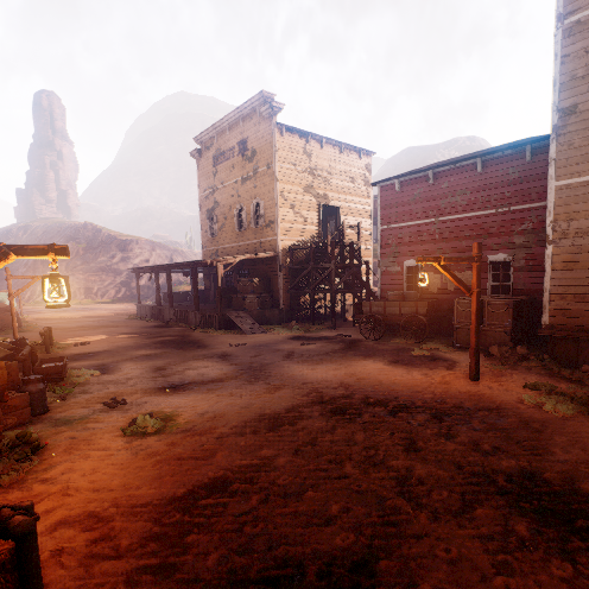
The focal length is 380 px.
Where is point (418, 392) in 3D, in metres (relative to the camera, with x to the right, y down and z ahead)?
(2.85, 2.24, 8.31)

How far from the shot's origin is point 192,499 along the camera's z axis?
4584 mm

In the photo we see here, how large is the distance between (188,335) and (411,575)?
1721 centimetres

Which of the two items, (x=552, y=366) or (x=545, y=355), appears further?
(x=545, y=355)

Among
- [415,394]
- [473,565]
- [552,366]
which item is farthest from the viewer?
[552,366]

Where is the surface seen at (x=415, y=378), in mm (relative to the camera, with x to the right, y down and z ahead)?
(3147, 2181, 9481)

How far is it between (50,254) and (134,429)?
3482mm

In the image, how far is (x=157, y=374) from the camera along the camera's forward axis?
11.2 meters

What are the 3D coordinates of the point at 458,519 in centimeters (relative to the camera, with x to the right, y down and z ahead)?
(179, 244, 381)

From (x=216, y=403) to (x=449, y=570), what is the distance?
6.01 metres

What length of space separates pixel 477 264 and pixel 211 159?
2313 centimetres

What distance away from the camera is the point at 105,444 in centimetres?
635

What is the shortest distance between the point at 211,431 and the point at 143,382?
14.6 ft

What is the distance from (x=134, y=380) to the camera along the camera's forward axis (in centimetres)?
1051

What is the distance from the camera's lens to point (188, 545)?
3758 millimetres

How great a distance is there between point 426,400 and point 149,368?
27.7ft

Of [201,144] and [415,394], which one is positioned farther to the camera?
[201,144]

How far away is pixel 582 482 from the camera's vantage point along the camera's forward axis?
4.31m

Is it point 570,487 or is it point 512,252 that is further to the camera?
point 512,252

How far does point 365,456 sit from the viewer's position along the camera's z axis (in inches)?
213

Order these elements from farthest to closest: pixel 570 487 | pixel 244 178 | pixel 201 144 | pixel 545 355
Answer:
pixel 201 144 > pixel 244 178 > pixel 545 355 > pixel 570 487

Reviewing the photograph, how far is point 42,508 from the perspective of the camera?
181 inches

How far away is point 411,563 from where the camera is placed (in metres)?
3.23
